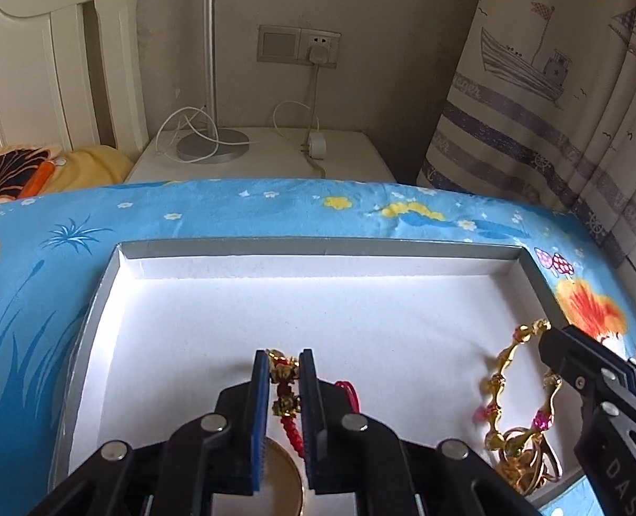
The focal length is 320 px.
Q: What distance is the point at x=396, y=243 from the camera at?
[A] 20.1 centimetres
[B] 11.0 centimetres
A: A
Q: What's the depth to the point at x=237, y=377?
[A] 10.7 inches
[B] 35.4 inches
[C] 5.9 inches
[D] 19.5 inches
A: C
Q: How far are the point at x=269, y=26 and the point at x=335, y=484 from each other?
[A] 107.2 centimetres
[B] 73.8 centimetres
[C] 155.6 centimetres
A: B
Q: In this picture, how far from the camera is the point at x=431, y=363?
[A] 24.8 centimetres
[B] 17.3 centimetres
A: B
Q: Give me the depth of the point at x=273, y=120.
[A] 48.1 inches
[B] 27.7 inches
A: B
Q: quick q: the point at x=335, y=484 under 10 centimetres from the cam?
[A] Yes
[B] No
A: A
